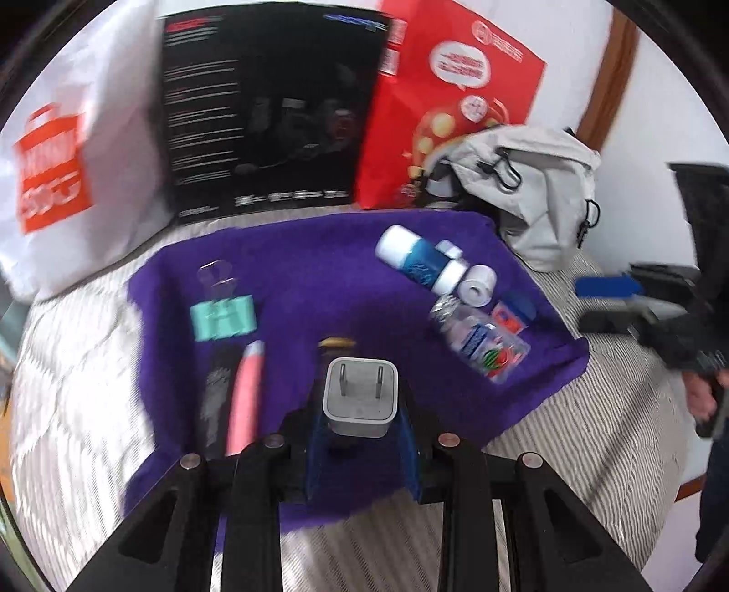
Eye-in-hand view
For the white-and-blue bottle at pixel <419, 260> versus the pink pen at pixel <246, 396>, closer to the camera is the pink pen.
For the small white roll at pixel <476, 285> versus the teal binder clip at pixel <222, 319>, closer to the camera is the teal binder clip.
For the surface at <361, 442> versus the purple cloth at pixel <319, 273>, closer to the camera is the surface at <361, 442>.
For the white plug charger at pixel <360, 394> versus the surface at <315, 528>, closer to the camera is the white plug charger at pixel <360, 394>.
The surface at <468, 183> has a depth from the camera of 10.6 in.
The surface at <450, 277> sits 8.7 in from the camera.
